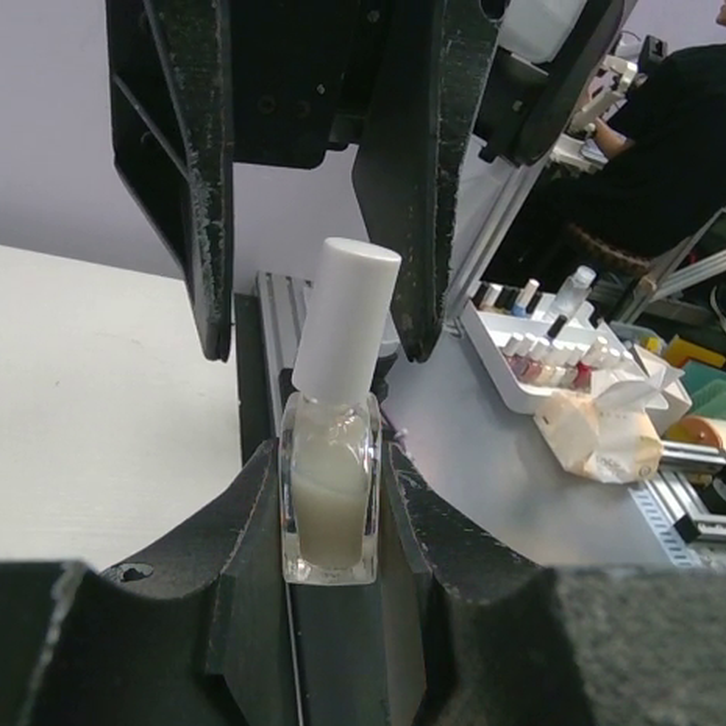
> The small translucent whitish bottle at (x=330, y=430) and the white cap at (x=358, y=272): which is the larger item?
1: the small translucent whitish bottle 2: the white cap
1
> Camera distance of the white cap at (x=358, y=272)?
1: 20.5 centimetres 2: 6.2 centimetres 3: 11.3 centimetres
3
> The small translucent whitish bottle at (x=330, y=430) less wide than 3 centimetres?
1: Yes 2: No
1
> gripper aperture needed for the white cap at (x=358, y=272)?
1.5 centimetres
